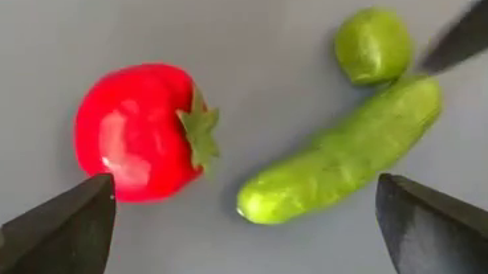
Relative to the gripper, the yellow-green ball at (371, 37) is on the right.
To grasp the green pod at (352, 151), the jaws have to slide right.
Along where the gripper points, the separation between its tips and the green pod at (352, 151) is five inches.
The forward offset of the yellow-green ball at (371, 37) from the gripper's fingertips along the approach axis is seven inches.
